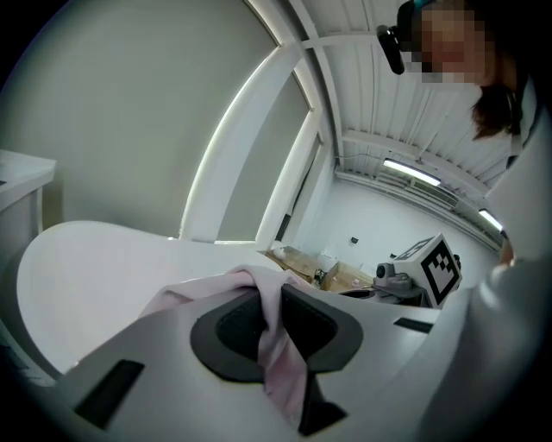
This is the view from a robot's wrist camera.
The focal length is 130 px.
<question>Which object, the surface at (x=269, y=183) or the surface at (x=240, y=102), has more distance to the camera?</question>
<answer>surface at (x=269, y=183)</answer>
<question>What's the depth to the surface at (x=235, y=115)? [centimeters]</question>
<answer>74.9</answer>
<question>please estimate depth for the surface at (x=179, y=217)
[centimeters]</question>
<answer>82.9</answer>
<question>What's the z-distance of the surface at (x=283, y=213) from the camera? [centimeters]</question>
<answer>162.9</answer>
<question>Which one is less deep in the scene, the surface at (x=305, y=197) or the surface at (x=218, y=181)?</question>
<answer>surface at (x=218, y=181)</answer>
